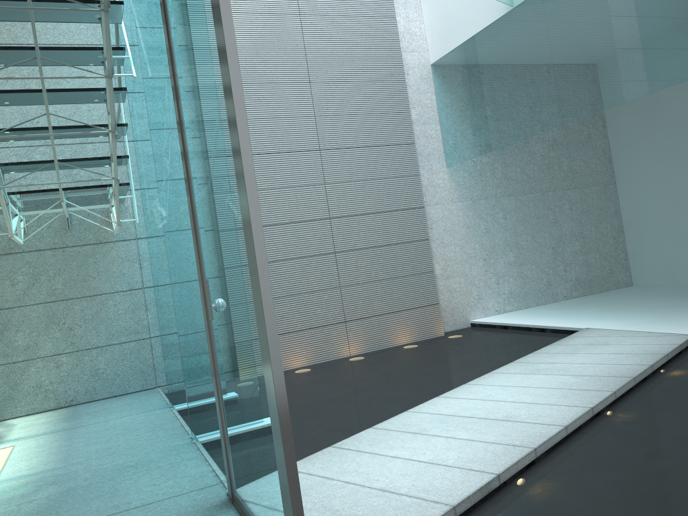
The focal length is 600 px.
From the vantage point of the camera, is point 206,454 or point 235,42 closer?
point 235,42

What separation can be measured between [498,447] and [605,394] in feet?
2.63

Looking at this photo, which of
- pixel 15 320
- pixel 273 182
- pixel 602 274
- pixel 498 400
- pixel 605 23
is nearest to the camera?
pixel 498 400

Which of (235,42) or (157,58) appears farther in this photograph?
(157,58)

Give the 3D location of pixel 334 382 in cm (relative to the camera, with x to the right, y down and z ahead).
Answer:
(-7, 104, 426)

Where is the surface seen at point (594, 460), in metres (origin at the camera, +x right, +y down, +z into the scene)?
(0.92, 0.82, 2.18)

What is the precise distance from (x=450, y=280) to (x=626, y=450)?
3.76 meters

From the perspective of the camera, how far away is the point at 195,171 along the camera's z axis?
205cm

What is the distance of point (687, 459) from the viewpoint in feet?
6.80

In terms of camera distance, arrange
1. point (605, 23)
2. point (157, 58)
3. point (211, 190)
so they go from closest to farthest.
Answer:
point (211, 190) < point (157, 58) < point (605, 23)

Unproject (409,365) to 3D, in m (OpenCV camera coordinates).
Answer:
(0.49, 0.96, 4.47)

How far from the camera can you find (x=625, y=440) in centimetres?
233

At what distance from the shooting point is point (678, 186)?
626 centimetres

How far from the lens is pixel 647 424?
8.13 ft

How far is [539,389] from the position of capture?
304 cm

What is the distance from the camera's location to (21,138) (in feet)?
11.5

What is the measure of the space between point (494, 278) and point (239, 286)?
16.1 feet

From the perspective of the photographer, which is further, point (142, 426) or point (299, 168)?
point (299, 168)

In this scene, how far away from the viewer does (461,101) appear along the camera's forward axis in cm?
572

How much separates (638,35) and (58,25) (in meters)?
4.30

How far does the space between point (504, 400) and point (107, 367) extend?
3.17m

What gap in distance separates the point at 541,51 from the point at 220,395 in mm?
3828

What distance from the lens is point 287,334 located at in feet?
16.6
